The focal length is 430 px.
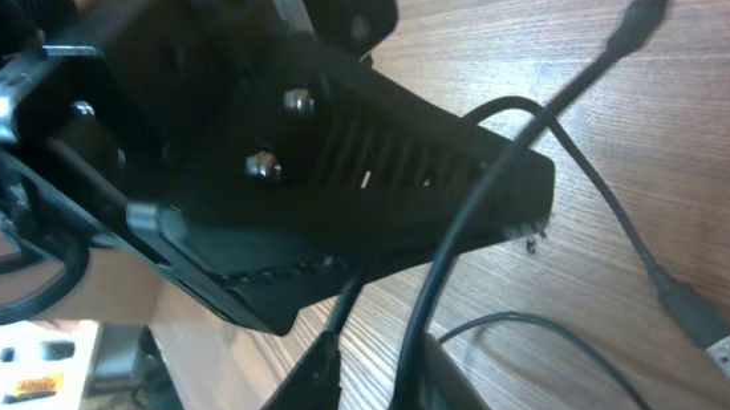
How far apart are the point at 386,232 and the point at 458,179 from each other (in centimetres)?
2.2

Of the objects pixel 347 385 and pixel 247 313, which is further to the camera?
pixel 347 385

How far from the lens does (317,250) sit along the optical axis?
9.6 centimetres

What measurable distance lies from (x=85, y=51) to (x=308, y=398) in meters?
0.076

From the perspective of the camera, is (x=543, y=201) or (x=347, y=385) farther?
(x=347, y=385)

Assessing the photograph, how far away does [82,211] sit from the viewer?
3.81 inches

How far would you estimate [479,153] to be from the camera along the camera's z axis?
0.100m

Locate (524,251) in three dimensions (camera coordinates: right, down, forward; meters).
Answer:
(0.096, 0.028, 0.255)

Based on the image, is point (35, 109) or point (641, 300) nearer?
point (35, 109)

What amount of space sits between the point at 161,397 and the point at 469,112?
238.8 cm

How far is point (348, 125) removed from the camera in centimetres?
10.5

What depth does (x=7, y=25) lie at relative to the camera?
0.418ft

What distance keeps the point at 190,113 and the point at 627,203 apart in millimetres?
211

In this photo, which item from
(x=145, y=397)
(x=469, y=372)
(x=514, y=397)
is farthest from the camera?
(x=145, y=397)

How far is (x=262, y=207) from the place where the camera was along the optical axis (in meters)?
0.091

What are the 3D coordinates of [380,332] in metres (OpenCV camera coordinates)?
(0.012, 0.100, 0.339)

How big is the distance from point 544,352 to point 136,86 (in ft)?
0.771

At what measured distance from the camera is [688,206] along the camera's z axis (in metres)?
0.195

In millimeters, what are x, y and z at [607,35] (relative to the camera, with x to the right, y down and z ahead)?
(137, -96, 235)

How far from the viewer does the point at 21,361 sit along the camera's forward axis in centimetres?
190.7

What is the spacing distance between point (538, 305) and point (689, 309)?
0.073 m

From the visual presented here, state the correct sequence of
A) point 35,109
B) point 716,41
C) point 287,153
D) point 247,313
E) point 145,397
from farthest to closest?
point 145,397, point 716,41, point 247,313, point 287,153, point 35,109

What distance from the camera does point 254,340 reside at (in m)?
0.496
